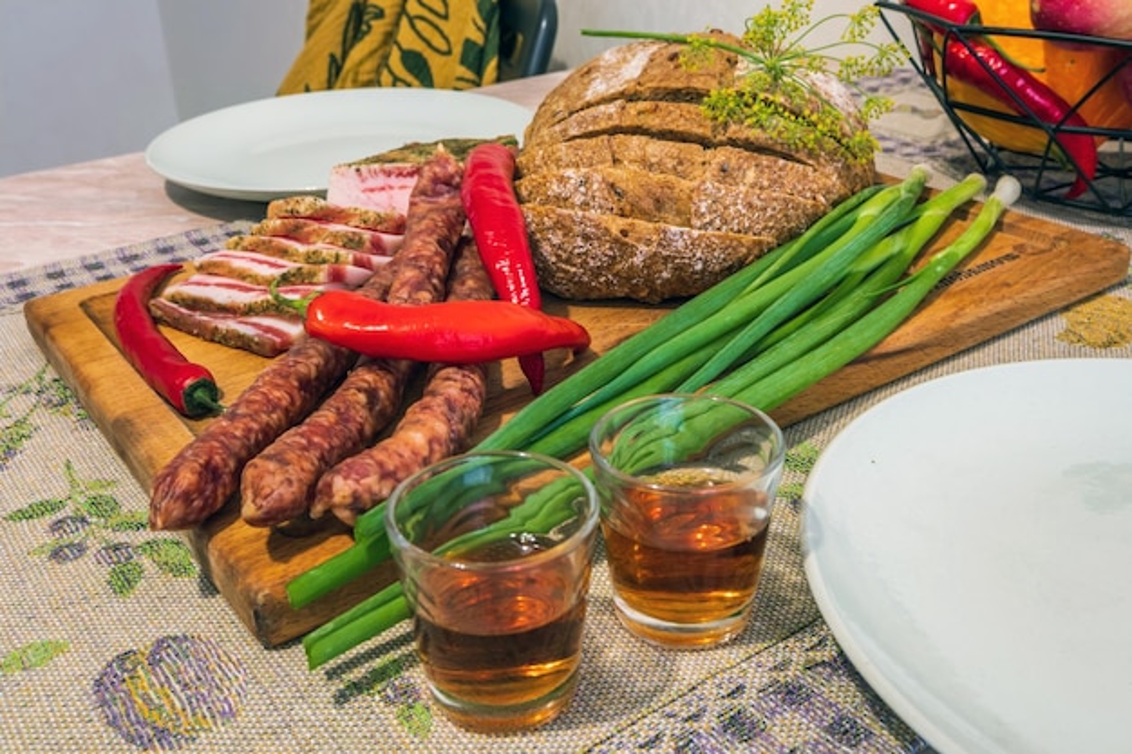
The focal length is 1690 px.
Could a parallel gripper set to 100 millimeters close around the loaf of bread @ (664, 178)?
nope

The white ceramic plate @ (319, 136) or the glass of amber liquid @ (498, 583) bigger?
the white ceramic plate

Ignore everything else; how wide is the green onion @ (716, 353)? Give it in mm.
~49 millimeters

